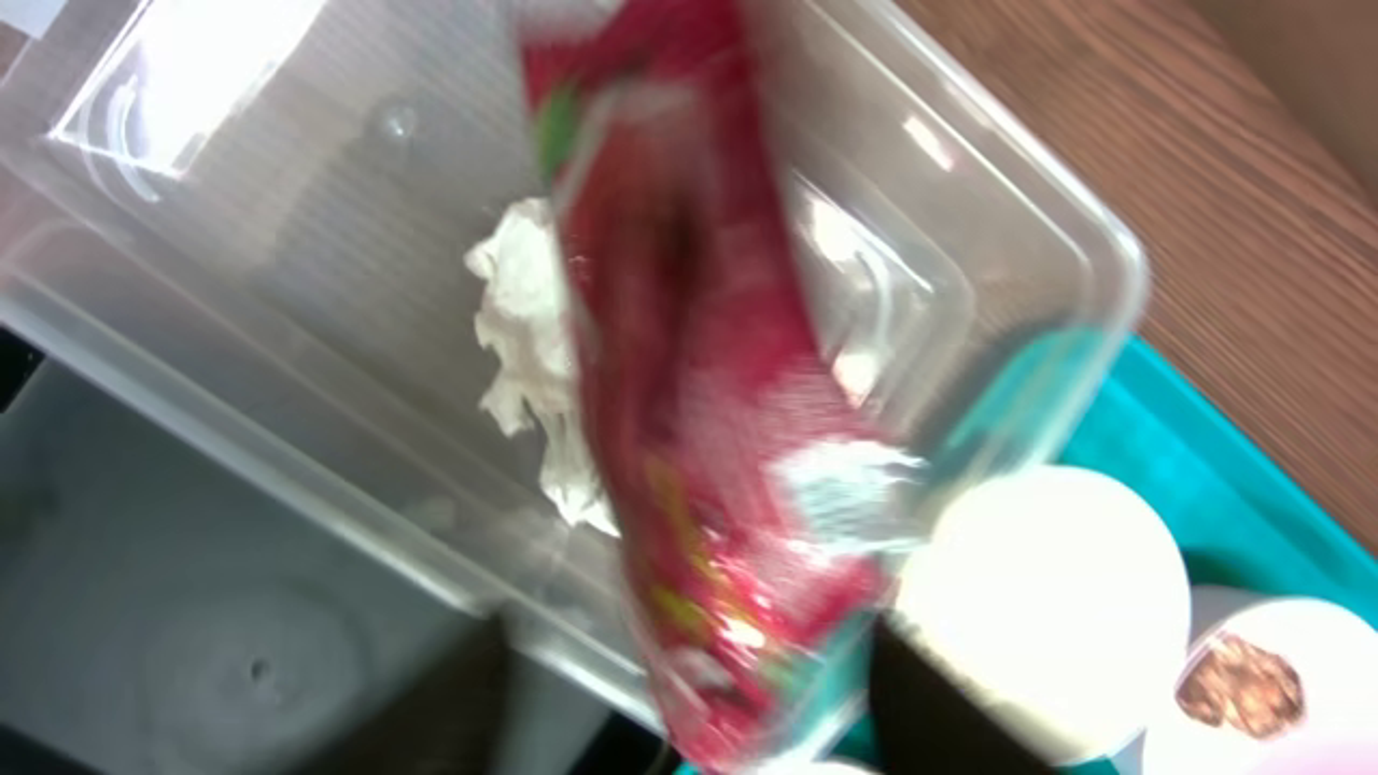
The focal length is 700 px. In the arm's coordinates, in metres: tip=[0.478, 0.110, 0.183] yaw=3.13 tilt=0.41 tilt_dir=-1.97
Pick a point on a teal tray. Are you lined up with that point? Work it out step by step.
Teal tray: pixel (1260, 541)
Spot straight below the gripper: (611, 438)
Offset right in the image ≈ 0.303 m
Offset up in the image ≈ -0.051 m
Image right, in the arm's axes = (cos(yaw), sin(yaw)) = (cos(3.13), sin(3.13)) = (-1.000, 0.012)
Image up, in the arm's axes = (-sin(yaw), cos(yaw)) = (-0.012, -1.000)
Move = offset right × image right + offset up × image up = 0.303 × (-1.000, 0.012) + (-0.051) × (-0.012, -1.000) = (-0.302, 0.055) m
Target = tip + move = (0.478, 0.110) + (-0.302, 0.055) = (0.176, 0.165) m
Distance to move = √((-0.302)² + 0.055²) = 0.307 m
Lined up (within 0.02 m)? 0.307 ≥ 0.02, so no
